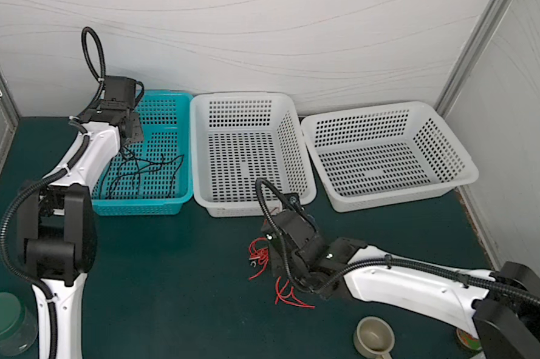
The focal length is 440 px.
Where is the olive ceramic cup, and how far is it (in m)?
(374, 337), 0.855 m
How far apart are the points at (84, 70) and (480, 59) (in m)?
0.947
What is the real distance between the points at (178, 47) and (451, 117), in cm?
77.3
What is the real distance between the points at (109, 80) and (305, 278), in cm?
49.5
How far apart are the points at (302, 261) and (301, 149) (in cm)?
42.2
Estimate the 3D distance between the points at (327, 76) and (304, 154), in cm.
27.5
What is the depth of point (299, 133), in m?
1.083
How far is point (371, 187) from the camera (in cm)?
101.4
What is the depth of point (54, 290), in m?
0.610
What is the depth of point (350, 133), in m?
1.066
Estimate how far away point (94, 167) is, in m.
0.664
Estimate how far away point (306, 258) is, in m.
0.681
